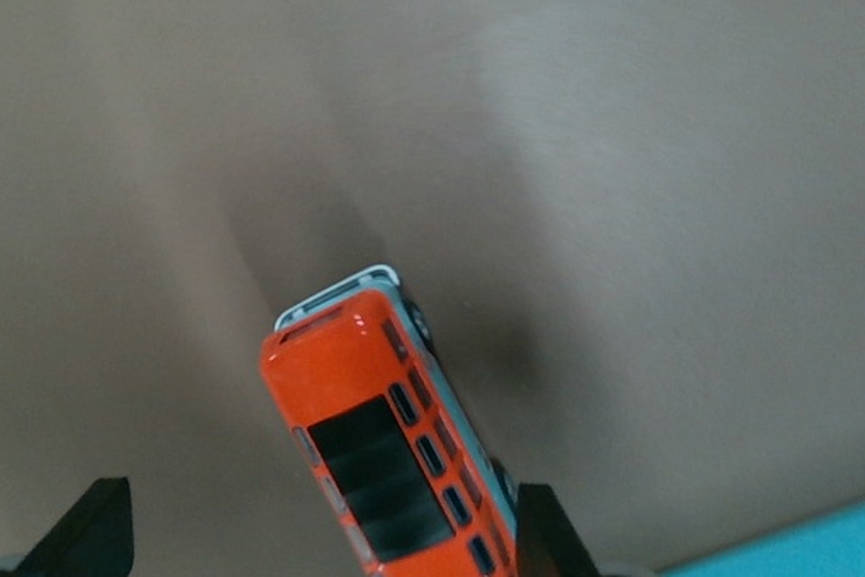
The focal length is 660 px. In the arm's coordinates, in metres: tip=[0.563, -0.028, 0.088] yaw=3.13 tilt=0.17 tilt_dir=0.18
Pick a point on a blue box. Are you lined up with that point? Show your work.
Blue box: at (845, 565)
Where the gripper would land: (349, 456)
Offset right in the picture ≈ 0.168 m
Offset up in the picture ≈ -0.061 m
Picture right, in the arm's axes = (cos(yaw), sin(yaw)) = (cos(3.13), sin(3.13)) = (-1.000, 0.012)
Picture up, in the arm's axes = (-sin(yaw), cos(yaw)) = (-0.012, -1.000)
Move = offset right × picture right + offset up × picture up = 0.168 × (-1.000, 0.012) + (-0.061) × (-0.012, -1.000) = (-0.167, 0.063) m
Target = tip + move = (0.563, -0.028) + (-0.167, 0.063) = (0.396, 0.035) m
Length of the move = √((-0.167)² + 0.063²) = 0.178 m
Lined up (within 0.02 m)? 0.178 ≥ 0.02, so no
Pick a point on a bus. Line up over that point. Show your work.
Bus: at (396, 470)
Where the gripper would land: (349, 456)
Offset right in the picture ≈ 0.014 m
Offset up in the picture ≈ -0.004 m
Picture right, in the arm's axes = (cos(yaw), sin(yaw)) = (cos(3.13), sin(3.13)) = (-1.000, 0.012)
Picture up, in the arm's axes = (-sin(yaw), cos(yaw)) = (-0.012, -1.000)
Move = offset right × picture right + offset up × picture up = 0.014 × (-1.000, 0.012) + (-0.004) × (-0.012, -1.000) = (-0.014, 0.004) m
Target = tip + move = (0.563, -0.028) + (-0.014, 0.004) = (0.549, -0.024) m
Length of the move = √((-0.014)² + 0.004²) = 0.015 m
Already lined up (within 0.02 m)? 0.015 < 0.02, so yes
